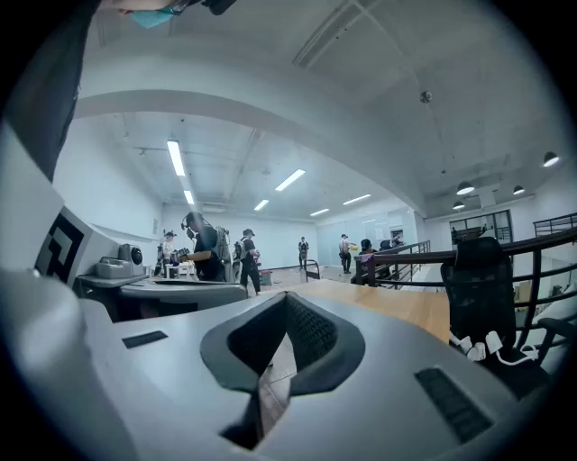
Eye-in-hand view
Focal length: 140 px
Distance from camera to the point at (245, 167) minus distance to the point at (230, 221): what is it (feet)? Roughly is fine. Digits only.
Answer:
-8
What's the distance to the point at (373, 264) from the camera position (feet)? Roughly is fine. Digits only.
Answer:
4
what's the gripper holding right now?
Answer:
it doesn't seem to be holding anything.
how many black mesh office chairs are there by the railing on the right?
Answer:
just one
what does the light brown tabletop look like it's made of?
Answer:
wood, or something wood-look
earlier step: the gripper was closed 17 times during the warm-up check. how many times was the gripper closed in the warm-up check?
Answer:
17 times
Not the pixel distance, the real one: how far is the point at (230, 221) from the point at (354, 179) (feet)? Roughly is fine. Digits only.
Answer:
19
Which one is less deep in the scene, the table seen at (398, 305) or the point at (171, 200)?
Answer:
table seen at (398, 305)
